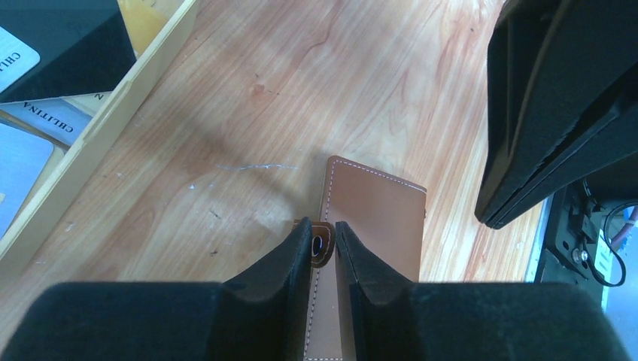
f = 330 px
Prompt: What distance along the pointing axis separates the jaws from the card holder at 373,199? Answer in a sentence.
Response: Along the gripper's pointing direction, the card holder at 373,199 lies ahead of the fingertips by 0.030 meters.

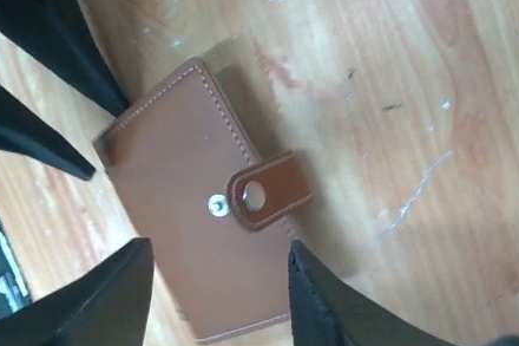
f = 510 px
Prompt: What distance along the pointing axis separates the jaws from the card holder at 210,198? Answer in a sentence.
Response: Along the gripper's pointing direction, the card holder at 210,198 lies ahead of the fingertips by 0.043 meters.

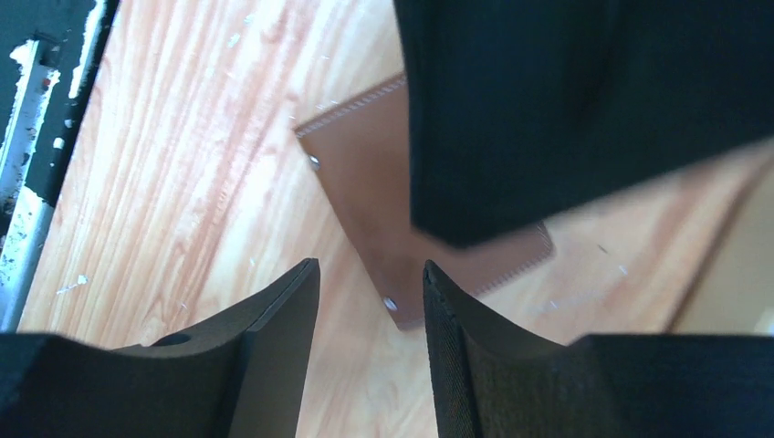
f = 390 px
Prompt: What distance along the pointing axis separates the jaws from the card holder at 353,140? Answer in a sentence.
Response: Along the gripper's pointing direction, the card holder at 353,140 lies ahead of the fingertips by 0.047 meters.

